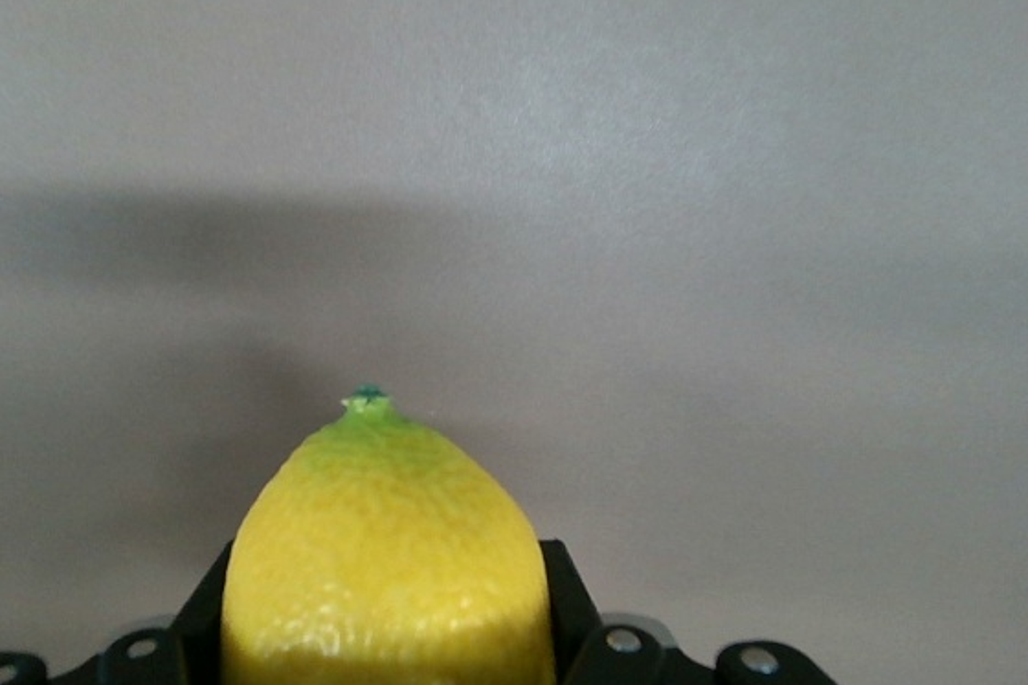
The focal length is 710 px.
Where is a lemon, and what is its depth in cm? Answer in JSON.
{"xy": [390, 616], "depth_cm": 10.3}
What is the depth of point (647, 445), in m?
0.256
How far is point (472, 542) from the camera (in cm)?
11.5
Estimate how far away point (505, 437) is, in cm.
25.3
